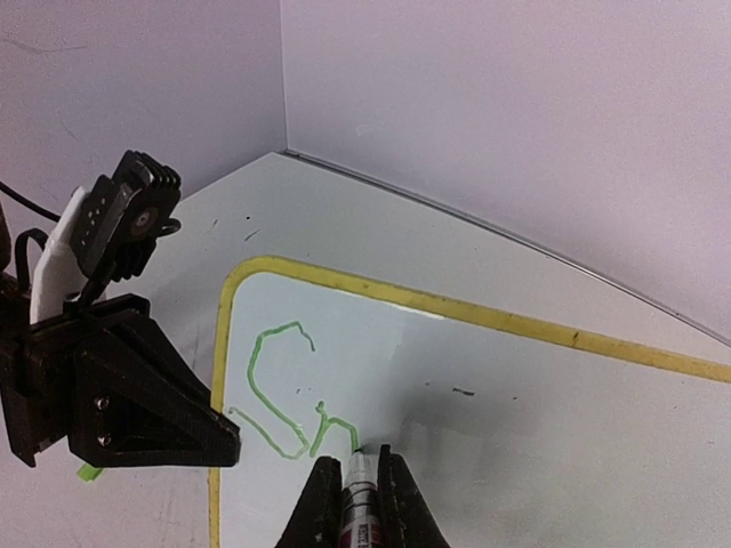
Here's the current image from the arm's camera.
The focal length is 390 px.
The marker at (363, 508) has a depth from the camera of 0.072 m.
The photo places pixel (520, 243) at a depth of 0.475 m.
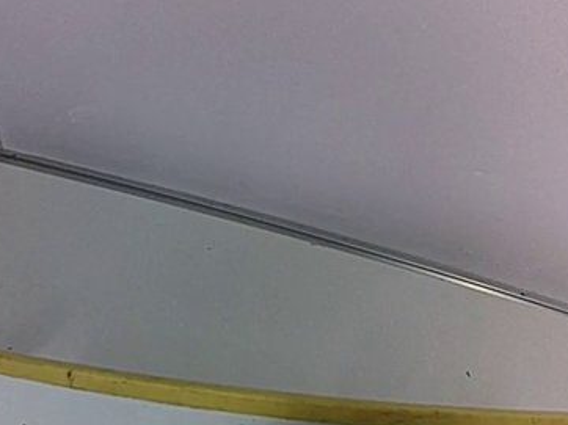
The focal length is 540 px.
Pixel (391, 214) has a depth from the camera of 0.512 m.
The photo places pixel (454, 331) at a depth of 0.423 m.
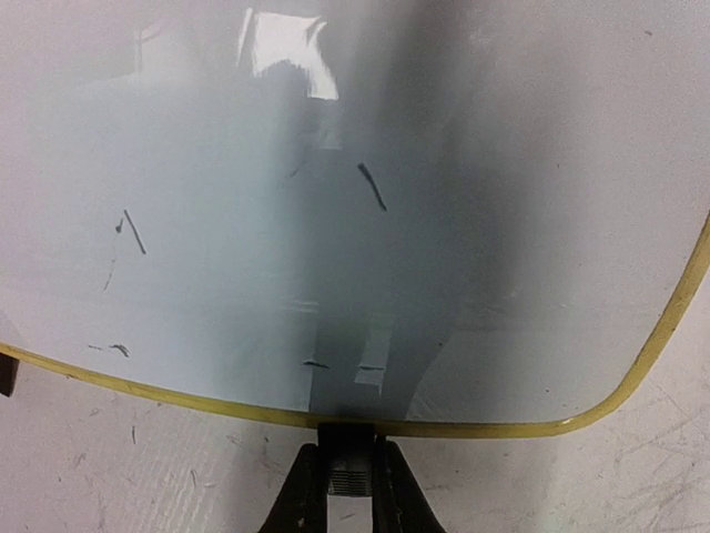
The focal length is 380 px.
The whiteboard at (333, 222) has a depth from the camera of 0.062 m.
The photo places pixel (283, 147) at a depth of 0.056 m.
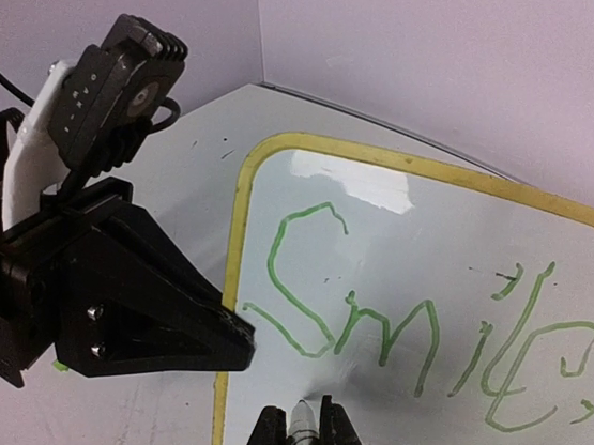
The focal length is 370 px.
The whiteboard at (426, 230) has a depth from the camera of 0.109 m.
The photo places pixel (313, 148) at a depth of 0.118 m.
